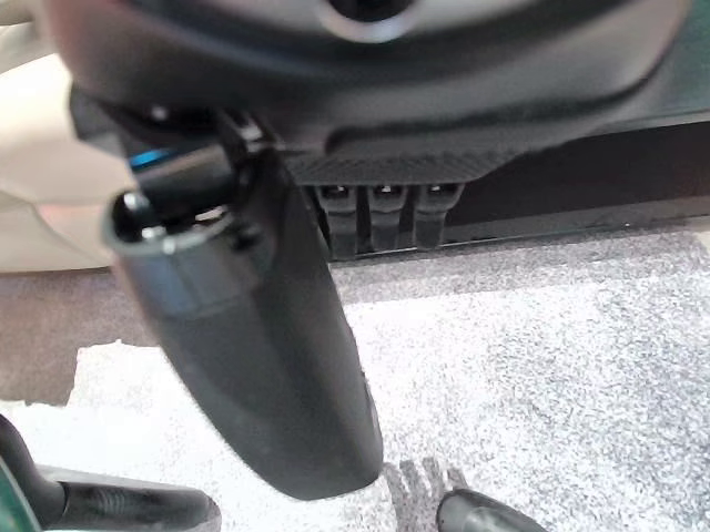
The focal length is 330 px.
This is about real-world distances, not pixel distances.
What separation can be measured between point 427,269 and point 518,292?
0.446ft

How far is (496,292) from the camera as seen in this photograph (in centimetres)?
49.7

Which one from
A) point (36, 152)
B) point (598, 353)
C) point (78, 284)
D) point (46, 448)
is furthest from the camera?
point (78, 284)

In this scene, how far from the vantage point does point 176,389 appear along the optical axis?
0.537m

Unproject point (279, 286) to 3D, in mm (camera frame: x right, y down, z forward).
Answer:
(-14, 2, 64)

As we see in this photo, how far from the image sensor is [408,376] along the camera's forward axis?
46.6cm

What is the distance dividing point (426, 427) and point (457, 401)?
0.170 feet

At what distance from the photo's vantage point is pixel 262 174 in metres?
0.060

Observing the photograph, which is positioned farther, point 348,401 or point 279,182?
point 348,401

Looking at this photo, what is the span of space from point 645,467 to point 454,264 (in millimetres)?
326

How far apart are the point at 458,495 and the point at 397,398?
12.7 cm

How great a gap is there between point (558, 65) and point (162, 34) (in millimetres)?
53

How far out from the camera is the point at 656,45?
0.044 meters

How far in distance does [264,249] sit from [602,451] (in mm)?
478

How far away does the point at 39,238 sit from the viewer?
19.36 inches

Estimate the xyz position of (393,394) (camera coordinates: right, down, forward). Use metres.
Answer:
(0.054, 0.161, 0.459)

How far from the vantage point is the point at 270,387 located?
0.073 meters

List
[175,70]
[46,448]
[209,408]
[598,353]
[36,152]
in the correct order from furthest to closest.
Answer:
[46,448], [598,353], [36,152], [209,408], [175,70]

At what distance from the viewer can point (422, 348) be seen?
0.480 m

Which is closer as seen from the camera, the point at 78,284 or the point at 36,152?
the point at 36,152

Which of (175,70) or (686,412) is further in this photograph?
(686,412)

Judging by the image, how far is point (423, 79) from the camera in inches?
1.88

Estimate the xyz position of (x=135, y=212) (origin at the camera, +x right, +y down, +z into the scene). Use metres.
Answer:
(-0.040, -0.012, 0.062)
